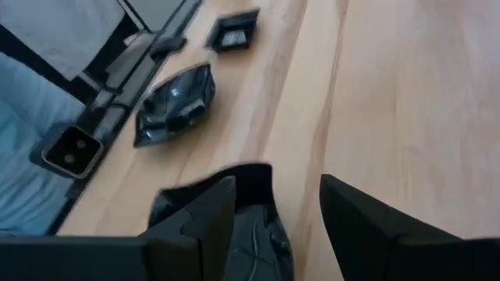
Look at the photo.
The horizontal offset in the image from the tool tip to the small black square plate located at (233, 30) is 33 mm to the left.
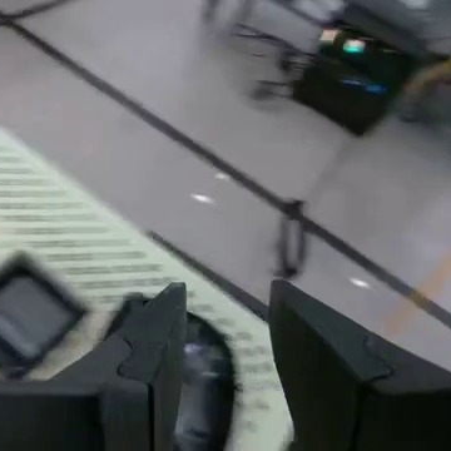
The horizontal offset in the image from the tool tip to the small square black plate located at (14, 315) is 113 mm to the left.
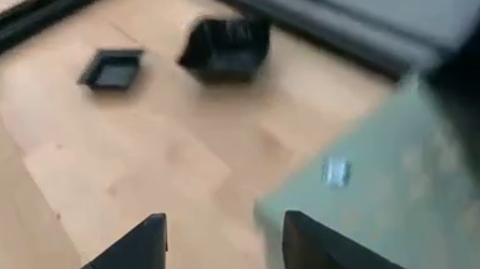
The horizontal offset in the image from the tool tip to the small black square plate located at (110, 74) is 91 mm to the left.
